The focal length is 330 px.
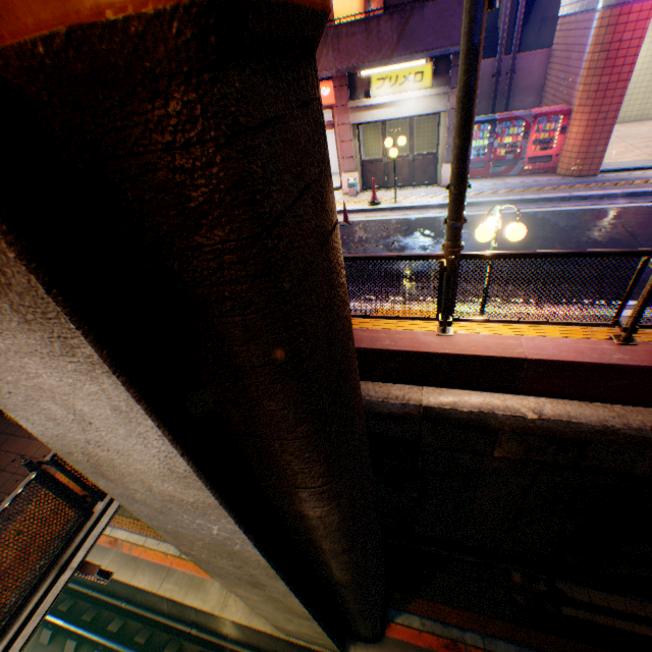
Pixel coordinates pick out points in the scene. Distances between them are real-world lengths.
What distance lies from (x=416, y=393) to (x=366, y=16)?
505 inches

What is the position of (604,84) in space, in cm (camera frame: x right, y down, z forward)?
(857, -744, 1002)

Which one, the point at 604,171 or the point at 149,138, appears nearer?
the point at 149,138

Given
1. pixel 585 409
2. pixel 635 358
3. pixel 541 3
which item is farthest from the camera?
pixel 541 3

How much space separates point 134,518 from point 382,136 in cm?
1623

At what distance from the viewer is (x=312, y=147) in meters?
1.96

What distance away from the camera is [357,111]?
39.7 feet

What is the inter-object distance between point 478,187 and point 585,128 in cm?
349

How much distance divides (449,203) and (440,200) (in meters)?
9.04

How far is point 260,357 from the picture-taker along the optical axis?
193 cm

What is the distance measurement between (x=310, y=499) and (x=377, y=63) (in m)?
12.5

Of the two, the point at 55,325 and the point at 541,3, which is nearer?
the point at 55,325

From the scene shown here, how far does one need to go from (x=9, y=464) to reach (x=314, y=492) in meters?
5.85

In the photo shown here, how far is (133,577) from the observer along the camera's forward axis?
31.1 feet

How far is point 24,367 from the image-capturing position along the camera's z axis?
1.86 m

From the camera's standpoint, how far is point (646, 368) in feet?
13.5

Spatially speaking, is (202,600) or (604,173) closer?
(202,600)

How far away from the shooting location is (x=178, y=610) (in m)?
9.39

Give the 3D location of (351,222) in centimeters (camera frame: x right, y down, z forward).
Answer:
(98, -390, 1229)

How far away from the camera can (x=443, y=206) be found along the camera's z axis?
38.9 ft

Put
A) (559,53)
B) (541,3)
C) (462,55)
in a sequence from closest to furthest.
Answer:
(462,55) < (559,53) < (541,3)

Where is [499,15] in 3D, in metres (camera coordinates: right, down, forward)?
(9.06, -16.18, 17.00)

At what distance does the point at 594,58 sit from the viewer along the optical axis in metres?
9.93
